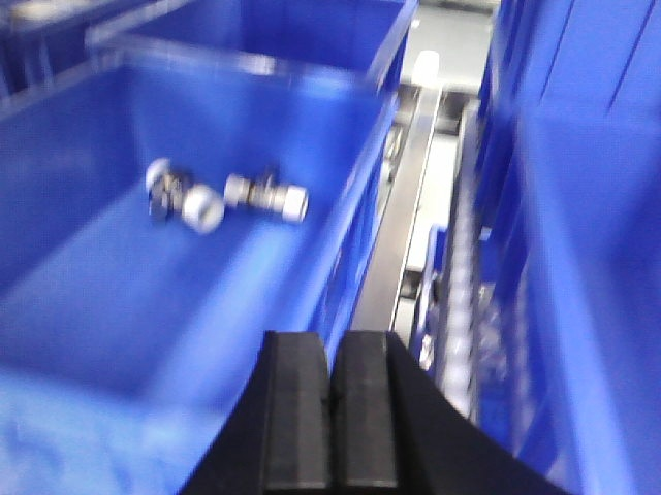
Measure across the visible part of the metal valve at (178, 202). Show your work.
Physical size ≈ 5.2 cm
Edges: (168, 218), (193, 181)
Apparent size = √((193 − 168)² + (218 − 181)²) = 45 px
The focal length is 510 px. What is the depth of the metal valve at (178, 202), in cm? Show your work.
Depth = focal length × physical size / apparent size = 510 × 5.2 / 45 = 58.9 cm
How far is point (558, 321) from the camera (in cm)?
27.9
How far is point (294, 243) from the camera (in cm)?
55.4
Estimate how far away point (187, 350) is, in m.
0.439
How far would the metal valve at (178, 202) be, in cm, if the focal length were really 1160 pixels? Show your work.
Depth = focal length × physical size / apparent size = 1160 × 5.2 / 45 = 134.0 cm
